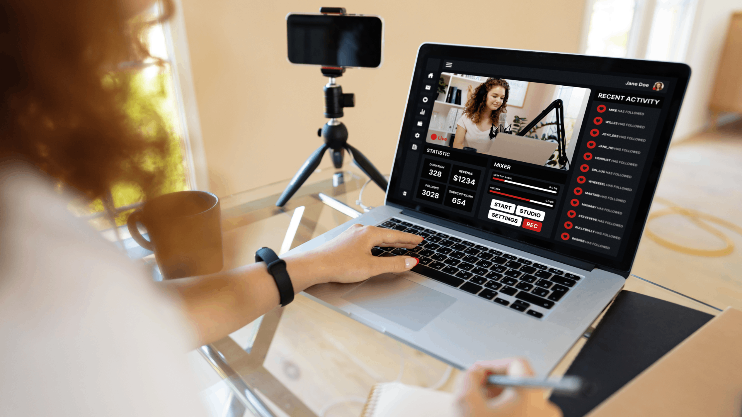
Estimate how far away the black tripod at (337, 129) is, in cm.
101.7
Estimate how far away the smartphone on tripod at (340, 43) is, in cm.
93.8
